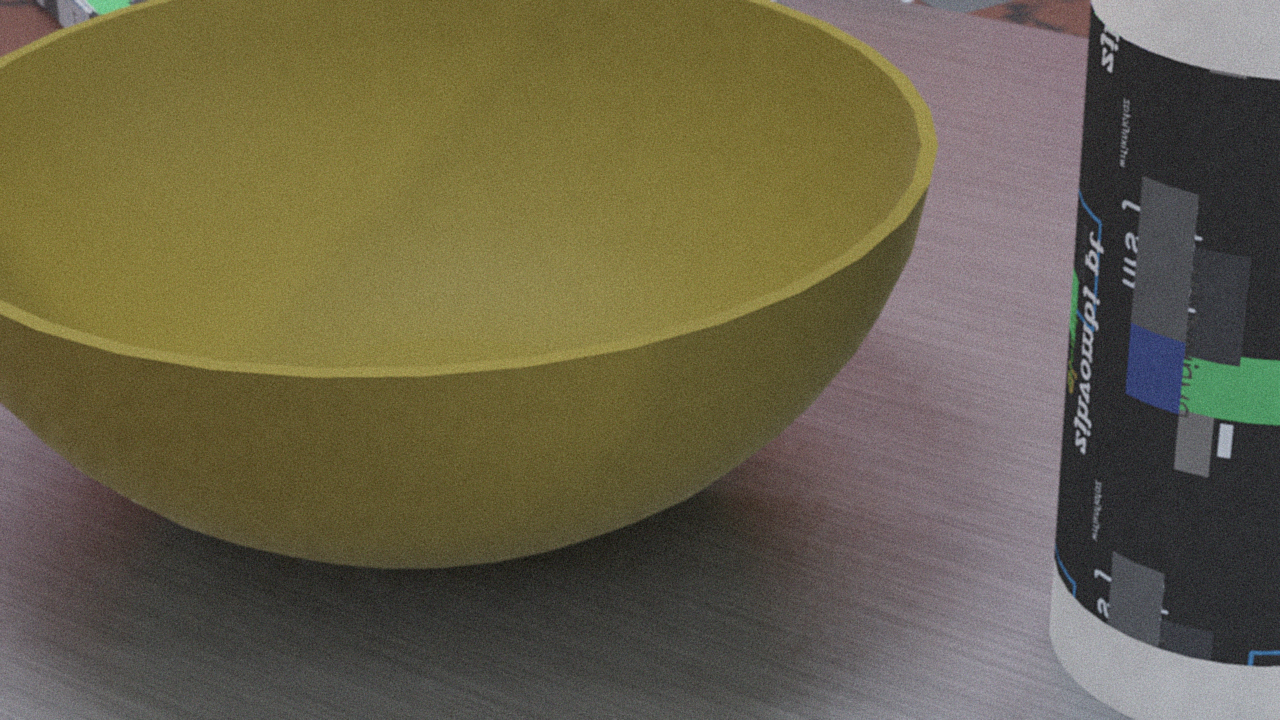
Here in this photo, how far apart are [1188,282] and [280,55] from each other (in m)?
0.23

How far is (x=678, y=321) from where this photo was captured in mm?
540

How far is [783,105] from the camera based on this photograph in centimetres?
54.0

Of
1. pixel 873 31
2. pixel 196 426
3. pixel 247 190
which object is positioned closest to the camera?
pixel 196 426

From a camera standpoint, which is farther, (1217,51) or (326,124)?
(326,124)

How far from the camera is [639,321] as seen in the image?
1.788ft

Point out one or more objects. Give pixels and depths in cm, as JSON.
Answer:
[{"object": "bowl", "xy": [441, 253], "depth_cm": 56.4}]

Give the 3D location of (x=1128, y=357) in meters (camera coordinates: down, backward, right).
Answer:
(0.000, -0.410, 0.074)

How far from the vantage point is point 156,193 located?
54.7 centimetres

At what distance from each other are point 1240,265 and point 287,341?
0.724 feet

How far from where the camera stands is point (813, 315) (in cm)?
43.4

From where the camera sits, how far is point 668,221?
55.3cm

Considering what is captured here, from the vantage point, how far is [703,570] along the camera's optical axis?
47.7 centimetres

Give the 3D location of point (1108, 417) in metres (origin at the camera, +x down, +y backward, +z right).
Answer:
(0.009, -0.418, 0.073)

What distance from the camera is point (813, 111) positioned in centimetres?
53.3

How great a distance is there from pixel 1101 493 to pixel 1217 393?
0.03 m

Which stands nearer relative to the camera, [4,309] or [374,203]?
[4,309]

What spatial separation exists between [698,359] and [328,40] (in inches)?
7.01
